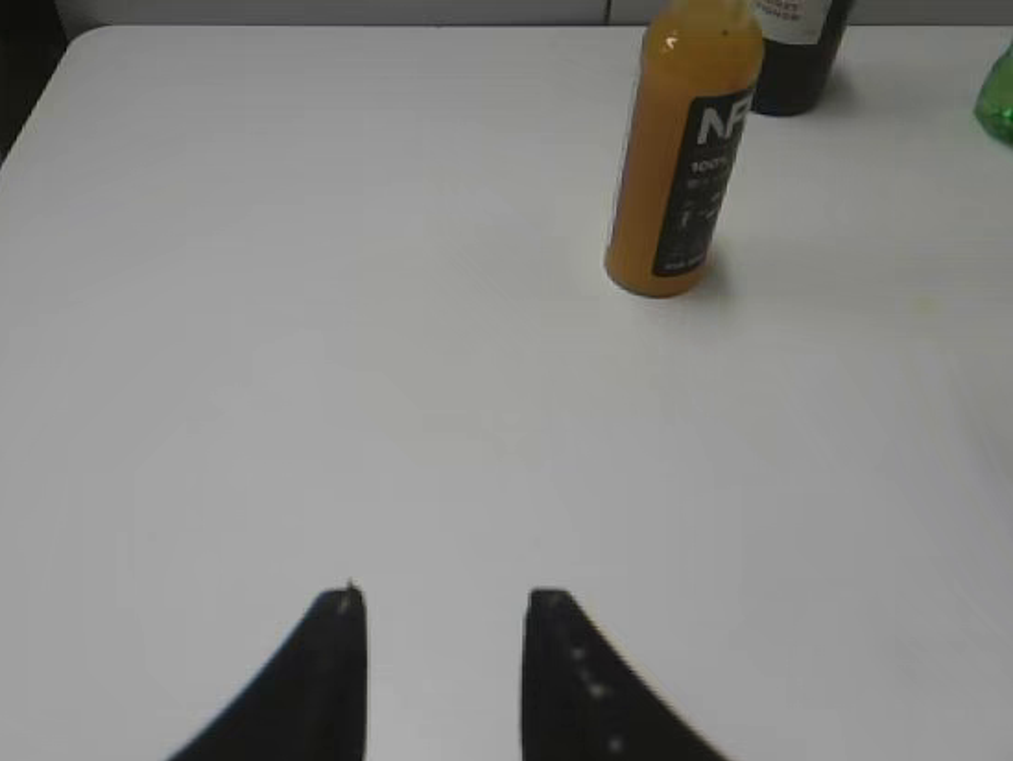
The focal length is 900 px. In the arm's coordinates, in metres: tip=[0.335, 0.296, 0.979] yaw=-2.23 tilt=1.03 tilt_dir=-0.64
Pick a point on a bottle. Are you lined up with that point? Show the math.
Bottle: pixel (703, 45)
Going straight down, the gripper lands: below the picture
Gap right in the picture ~ 0.094 m
Gap up in the picture ~ 0.265 m
Picture right, in the arm's axes = (cos(yaw), sin(yaw)) = (cos(-2.23), sin(-2.23)) = (-0.612, -0.790)
Picture up, in the arm's axes = (-sin(yaw), cos(yaw)) = (0.790, -0.612)
Move = gap right * picture right + gap up * picture up = 0.094 * (-0.612, -0.790) + 0.265 * (0.790, -0.612) = (0.152, -0.236) m
Target = tip + move = (0.335, 0.296) + (0.152, -0.236) = (0.487, 0.060) m
Distance to move = sqrt(0.152**2 + (-0.236)**2) = 0.281 m
Lined up (within 0.02 m)? 0.281 >= 0.02, so no
